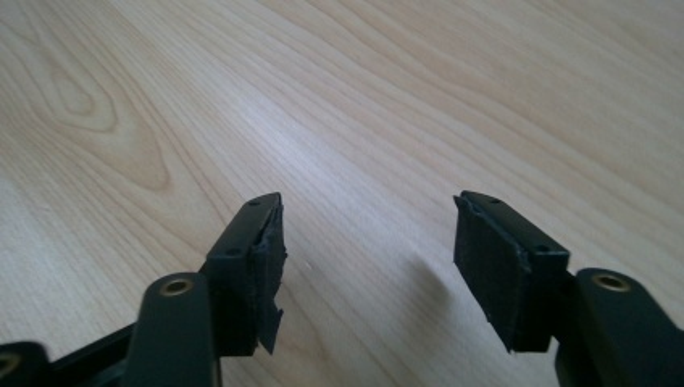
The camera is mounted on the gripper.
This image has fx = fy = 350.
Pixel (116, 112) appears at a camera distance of 14.7 cm.
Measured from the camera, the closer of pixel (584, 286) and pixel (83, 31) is pixel (584, 286).
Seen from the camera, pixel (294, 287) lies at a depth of 11.8 cm.
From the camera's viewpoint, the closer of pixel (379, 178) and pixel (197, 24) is pixel (379, 178).
